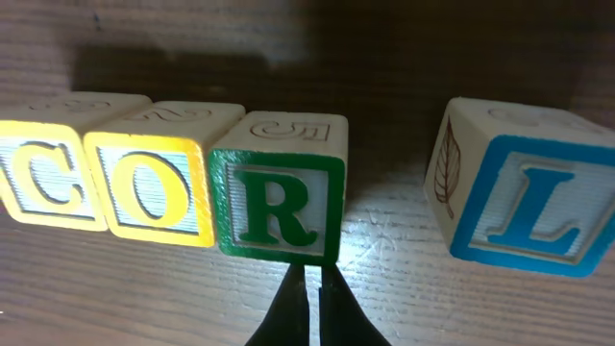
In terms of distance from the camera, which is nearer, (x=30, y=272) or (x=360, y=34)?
(x=360, y=34)

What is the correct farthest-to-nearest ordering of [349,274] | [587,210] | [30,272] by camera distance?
1. [30,272]
2. [349,274]
3. [587,210]

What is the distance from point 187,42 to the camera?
8.7 centimetres

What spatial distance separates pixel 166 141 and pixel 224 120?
1.6 cm

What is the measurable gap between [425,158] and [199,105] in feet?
0.220

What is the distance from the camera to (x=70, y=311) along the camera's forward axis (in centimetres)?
15.0

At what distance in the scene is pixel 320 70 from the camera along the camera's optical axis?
8.5cm

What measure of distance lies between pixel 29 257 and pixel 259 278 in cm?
10.7

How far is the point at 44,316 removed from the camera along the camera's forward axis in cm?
15.6

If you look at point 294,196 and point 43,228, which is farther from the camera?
point 43,228

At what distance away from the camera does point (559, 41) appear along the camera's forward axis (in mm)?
74

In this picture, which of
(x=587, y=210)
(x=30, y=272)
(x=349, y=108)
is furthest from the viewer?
(x=30, y=272)

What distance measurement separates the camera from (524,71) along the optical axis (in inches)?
3.05

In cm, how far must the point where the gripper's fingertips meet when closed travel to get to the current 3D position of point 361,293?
3.3

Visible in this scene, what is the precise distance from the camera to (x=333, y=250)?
0.237ft

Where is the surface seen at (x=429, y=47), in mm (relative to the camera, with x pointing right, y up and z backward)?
(31, 31, -78)

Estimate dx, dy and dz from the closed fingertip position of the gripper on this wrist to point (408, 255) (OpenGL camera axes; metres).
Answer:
(0.036, 0.006, -0.012)

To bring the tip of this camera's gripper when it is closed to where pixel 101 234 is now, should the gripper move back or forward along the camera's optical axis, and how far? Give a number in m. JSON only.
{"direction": "forward", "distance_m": 0.030}

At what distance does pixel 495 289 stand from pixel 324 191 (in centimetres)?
8.3

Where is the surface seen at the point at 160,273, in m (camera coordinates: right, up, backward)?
(-0.060, -0.042, -0.129)

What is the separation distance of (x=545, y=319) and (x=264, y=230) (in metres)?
0.108

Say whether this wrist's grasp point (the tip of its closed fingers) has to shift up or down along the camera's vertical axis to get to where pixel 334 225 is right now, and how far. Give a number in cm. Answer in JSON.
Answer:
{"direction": "up", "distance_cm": 2.3}

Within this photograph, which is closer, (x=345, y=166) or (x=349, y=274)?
(x=345, y=166)

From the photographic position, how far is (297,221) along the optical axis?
70 millimetres

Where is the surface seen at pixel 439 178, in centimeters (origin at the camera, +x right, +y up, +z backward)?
(3.5, -0.2, -8.0)

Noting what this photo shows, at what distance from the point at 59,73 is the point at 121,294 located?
0.096 metres

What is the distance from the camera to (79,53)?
93 mm
